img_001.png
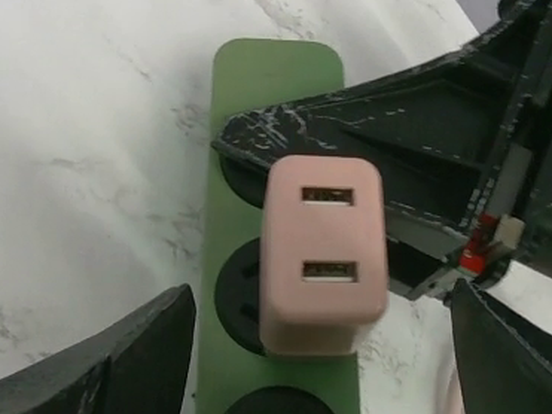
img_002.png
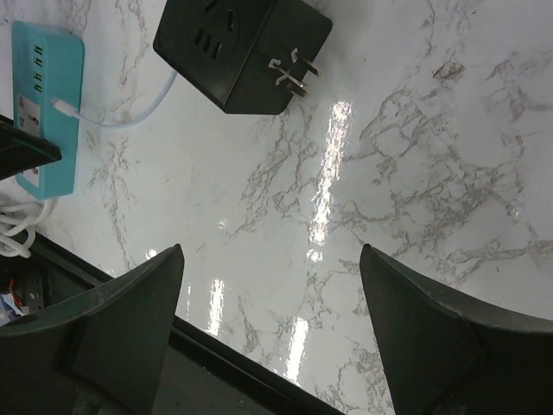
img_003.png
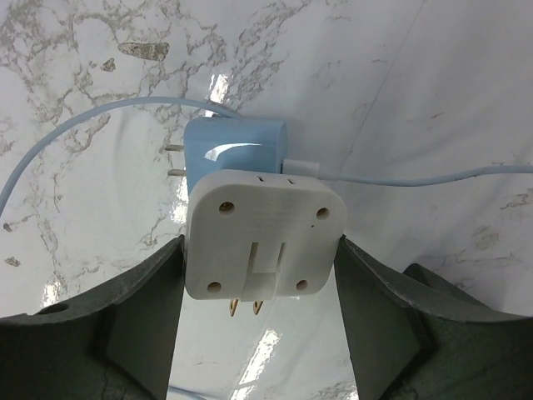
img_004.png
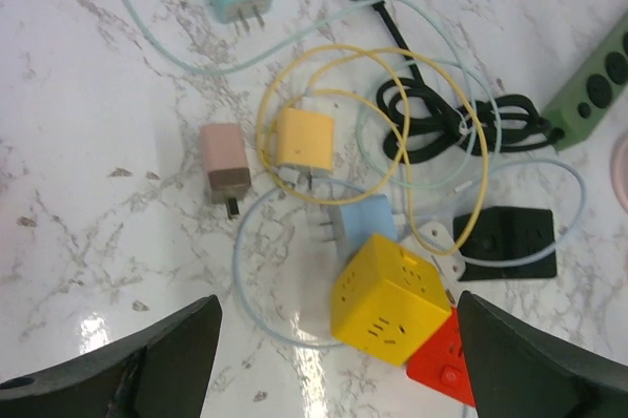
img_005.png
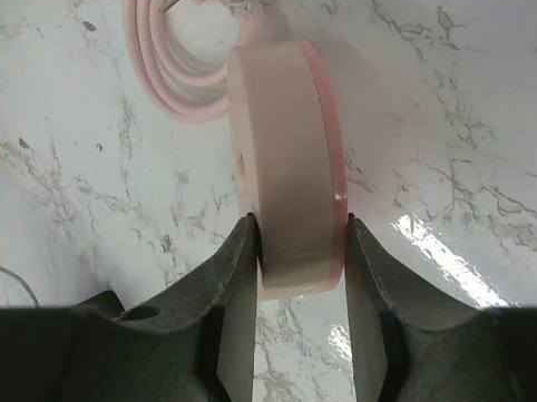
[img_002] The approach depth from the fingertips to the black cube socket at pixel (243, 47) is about 7 cm.
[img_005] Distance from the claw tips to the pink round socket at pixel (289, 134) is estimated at 3 cm.
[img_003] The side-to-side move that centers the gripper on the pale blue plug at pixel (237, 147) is 1 cm to the left.
